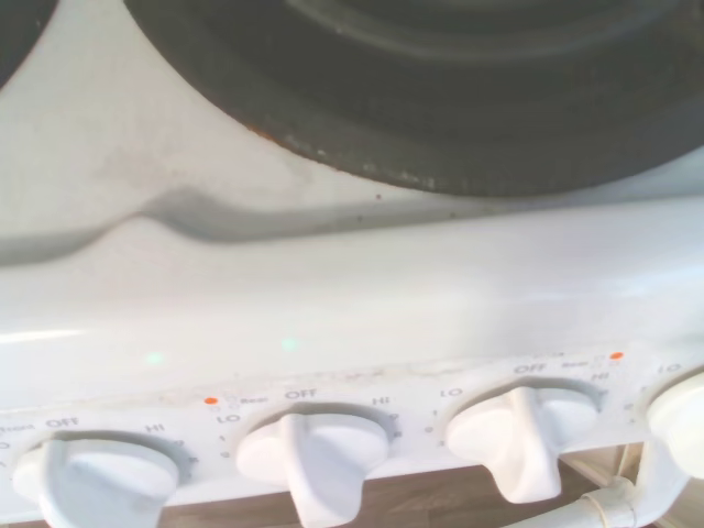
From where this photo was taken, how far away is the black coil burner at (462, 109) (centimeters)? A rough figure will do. 19 cm
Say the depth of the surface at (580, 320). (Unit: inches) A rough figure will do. 7 in
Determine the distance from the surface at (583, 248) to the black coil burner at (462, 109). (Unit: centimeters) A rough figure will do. 5 cm
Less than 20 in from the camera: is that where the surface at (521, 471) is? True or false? true
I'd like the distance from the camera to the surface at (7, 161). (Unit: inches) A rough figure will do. 7 in
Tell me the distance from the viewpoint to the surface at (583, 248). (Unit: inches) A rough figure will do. 7 in
